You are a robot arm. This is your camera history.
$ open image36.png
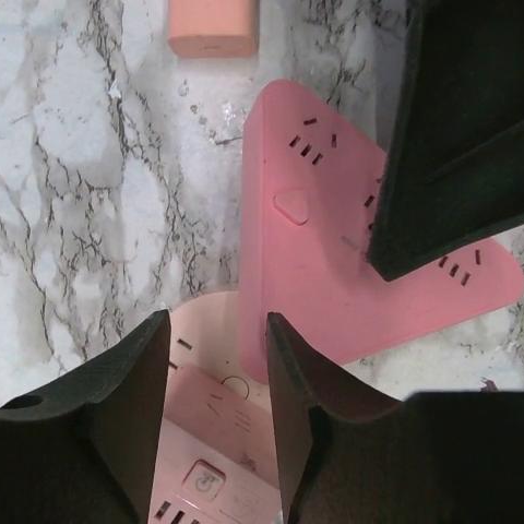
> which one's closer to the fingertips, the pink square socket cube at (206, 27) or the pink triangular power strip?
pink triangular power strip
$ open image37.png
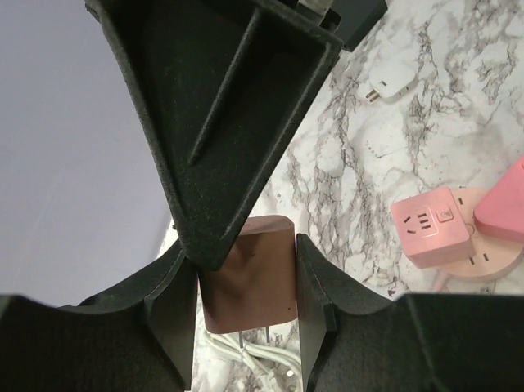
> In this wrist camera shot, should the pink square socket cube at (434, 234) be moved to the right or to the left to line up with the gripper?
left
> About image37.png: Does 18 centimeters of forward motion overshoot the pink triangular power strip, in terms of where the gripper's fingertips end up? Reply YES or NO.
YES
